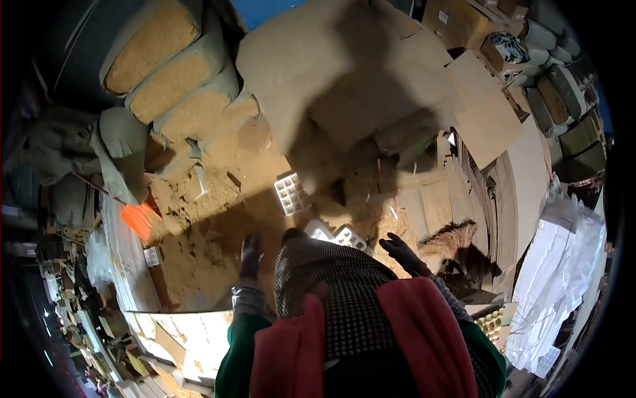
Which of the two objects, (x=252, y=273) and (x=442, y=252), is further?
(x=442, y=252)

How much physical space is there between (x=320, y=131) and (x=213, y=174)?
1118 millimetres

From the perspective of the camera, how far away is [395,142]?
2.310 ft

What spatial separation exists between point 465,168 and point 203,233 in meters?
1.933

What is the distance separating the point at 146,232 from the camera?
70.54 inches

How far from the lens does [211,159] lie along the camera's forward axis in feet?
5.136

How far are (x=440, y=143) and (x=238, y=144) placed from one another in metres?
1.442

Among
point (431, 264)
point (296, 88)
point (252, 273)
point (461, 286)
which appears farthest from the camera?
point (431, 264)

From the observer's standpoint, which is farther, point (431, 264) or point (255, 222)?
point (255, 222)

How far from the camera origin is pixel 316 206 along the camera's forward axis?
130.2 centimetres

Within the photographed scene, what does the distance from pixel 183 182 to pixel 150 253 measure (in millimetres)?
915

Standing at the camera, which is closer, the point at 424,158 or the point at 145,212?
the point at 424,158

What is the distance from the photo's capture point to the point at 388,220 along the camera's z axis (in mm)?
1252

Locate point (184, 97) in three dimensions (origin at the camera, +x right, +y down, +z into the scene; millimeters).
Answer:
(-652, -510, 823)

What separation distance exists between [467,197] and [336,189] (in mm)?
875

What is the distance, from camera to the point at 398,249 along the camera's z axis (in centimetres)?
49.6

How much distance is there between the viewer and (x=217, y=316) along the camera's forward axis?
661mm

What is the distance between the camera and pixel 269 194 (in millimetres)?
1449

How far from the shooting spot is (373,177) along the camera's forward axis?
3.425 feet

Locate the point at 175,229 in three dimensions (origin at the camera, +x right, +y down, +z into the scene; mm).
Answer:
(-1217, 303, 1543)

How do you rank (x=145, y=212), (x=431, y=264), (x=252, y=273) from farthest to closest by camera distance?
1. (x=145, y=212)
2. (x=431, y=264)
3. (x=252, y=273)

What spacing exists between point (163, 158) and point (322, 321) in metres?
1.691

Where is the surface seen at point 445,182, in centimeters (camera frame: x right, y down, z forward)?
(86.1, -8.3, 107.0)
